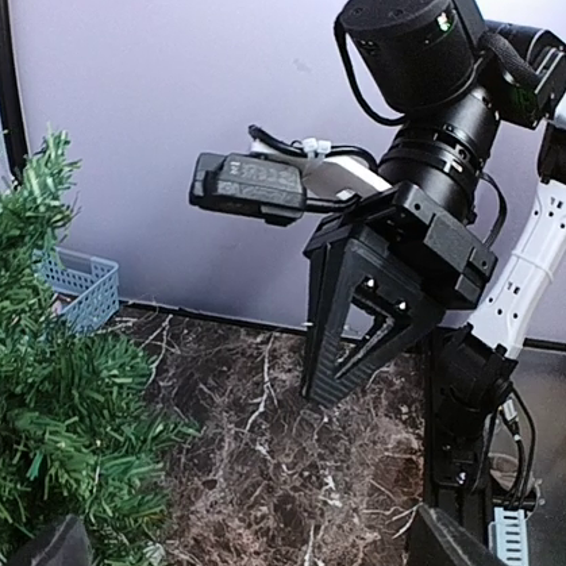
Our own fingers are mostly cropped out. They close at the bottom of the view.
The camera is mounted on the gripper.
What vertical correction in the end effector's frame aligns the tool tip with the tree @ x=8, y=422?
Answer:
2.1 inches down.
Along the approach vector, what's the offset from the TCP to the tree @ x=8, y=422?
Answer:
3.9 inches.
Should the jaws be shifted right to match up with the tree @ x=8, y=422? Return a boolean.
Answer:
False
